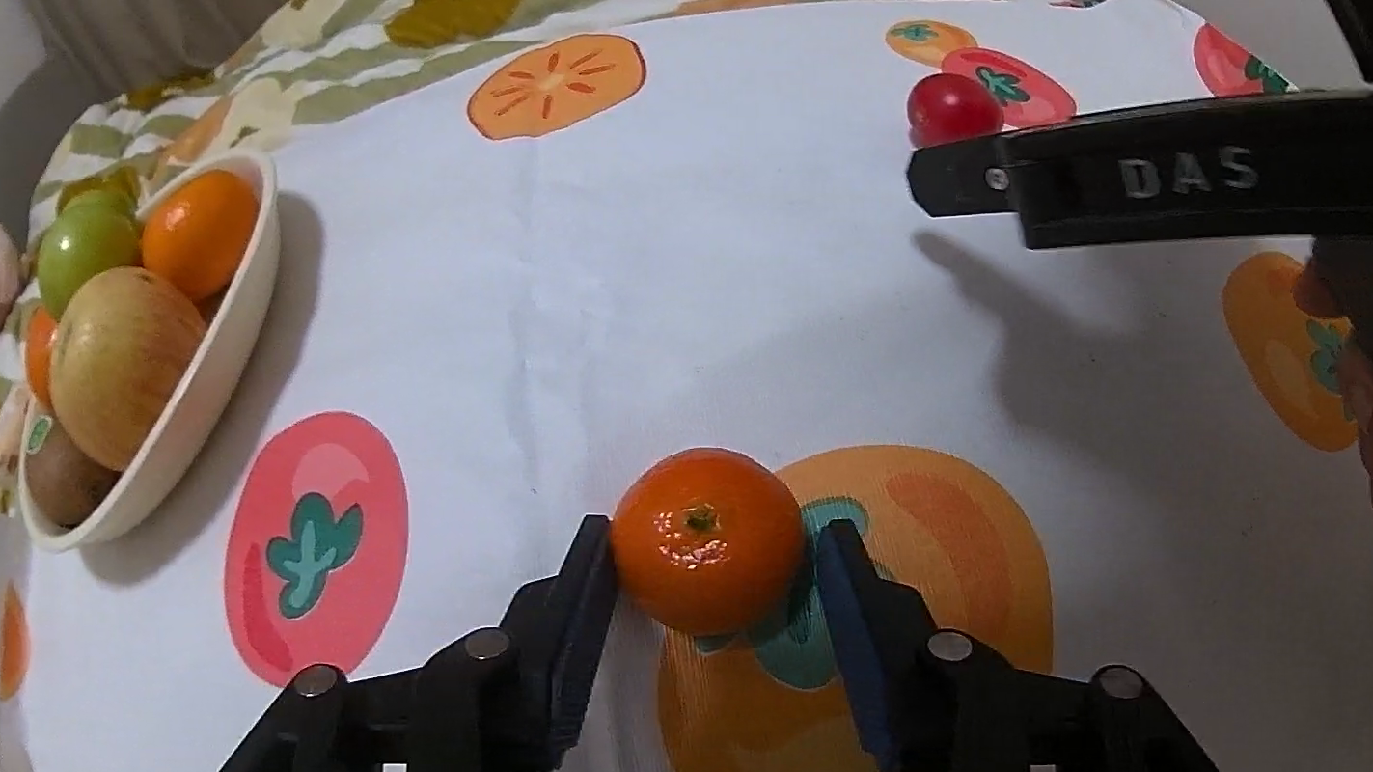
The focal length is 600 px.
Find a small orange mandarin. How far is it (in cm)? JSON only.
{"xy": [707, 550], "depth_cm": 10.1}
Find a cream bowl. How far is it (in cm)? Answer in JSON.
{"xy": [242, 333], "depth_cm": 14.9}
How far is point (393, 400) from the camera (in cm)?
15.5
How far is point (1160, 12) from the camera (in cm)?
22.4
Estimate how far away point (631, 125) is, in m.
0.21
